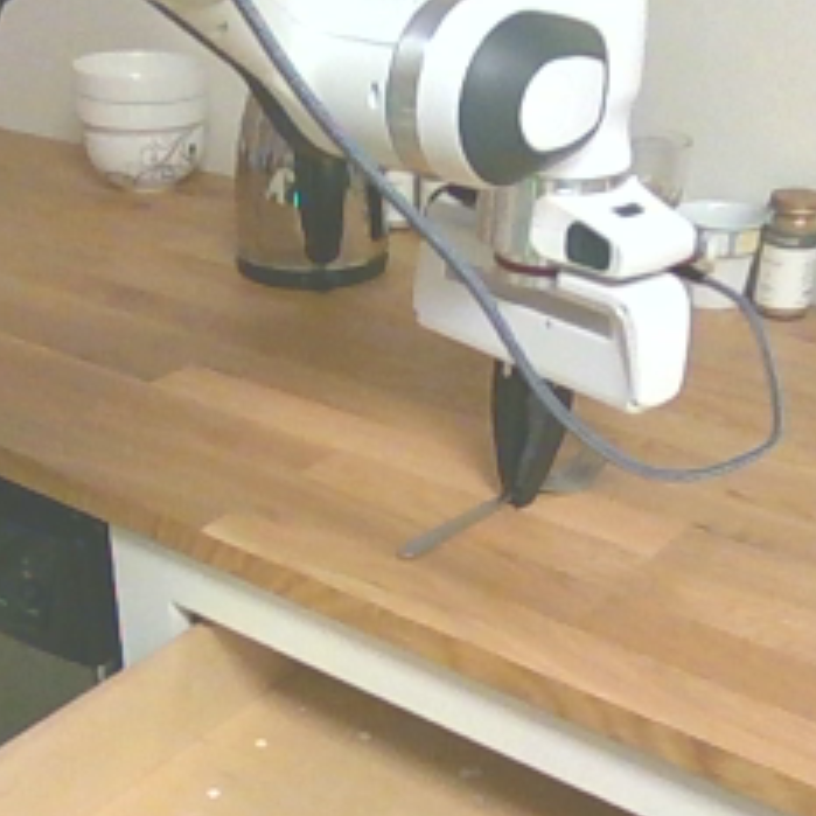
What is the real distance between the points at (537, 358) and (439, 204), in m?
0.129
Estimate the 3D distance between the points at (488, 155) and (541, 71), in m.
0.045
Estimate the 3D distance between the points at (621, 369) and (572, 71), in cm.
17.0
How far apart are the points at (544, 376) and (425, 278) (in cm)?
11.0
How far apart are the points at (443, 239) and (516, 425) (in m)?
0.125
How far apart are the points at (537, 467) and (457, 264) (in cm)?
13.8
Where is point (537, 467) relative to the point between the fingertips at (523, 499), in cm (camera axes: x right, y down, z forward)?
0.4, -1.8, -2.8
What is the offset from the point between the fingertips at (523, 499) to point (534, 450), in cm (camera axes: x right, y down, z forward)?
0.1, -2.8, -3.8
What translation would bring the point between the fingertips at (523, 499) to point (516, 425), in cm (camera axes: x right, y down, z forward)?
-1.0, -4.5, -3.2
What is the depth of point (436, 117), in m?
0.672
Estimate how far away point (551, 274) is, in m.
0.794
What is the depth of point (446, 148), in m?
0.680
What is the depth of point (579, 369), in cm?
80.2
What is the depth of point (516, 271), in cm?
80.1
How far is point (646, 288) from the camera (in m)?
0.752
